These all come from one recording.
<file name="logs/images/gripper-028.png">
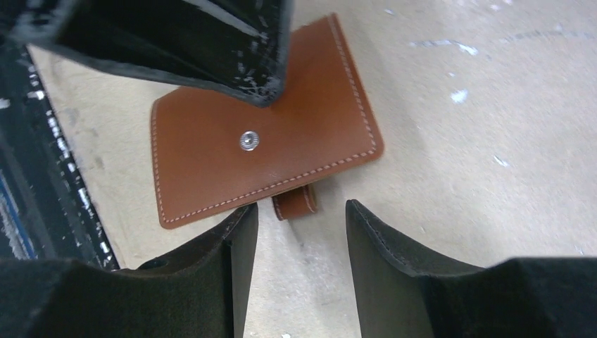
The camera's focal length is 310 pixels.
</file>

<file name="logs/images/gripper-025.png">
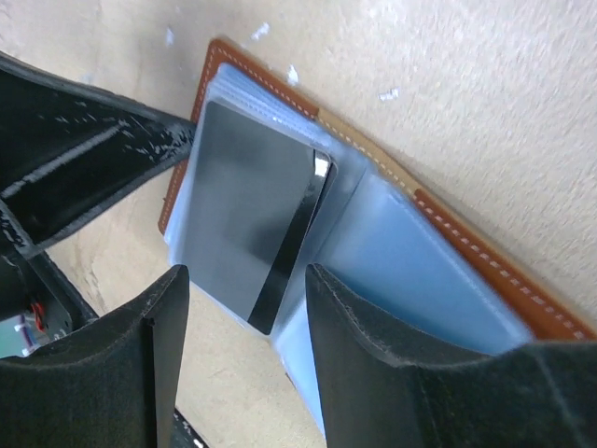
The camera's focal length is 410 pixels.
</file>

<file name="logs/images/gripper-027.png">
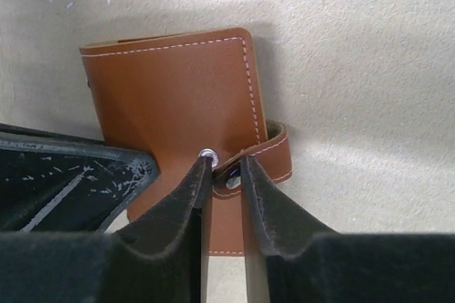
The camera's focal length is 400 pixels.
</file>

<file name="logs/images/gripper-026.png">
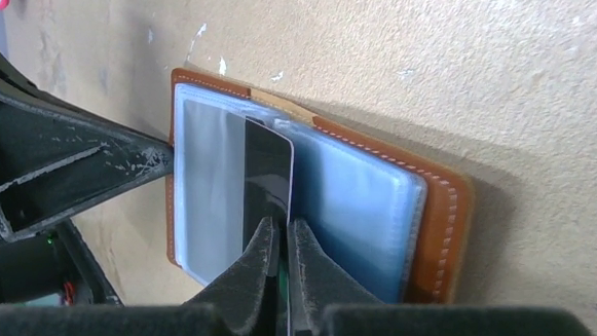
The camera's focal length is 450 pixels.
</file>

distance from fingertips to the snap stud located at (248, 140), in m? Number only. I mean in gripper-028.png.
0.040
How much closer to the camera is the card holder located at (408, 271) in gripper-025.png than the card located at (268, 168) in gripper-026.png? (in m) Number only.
0.024
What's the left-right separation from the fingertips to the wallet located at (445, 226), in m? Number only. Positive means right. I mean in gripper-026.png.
0.039
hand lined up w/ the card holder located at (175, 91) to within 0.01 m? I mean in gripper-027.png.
Nope
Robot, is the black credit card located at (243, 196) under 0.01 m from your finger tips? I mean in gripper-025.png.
Nope
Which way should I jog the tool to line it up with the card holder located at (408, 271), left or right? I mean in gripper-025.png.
right
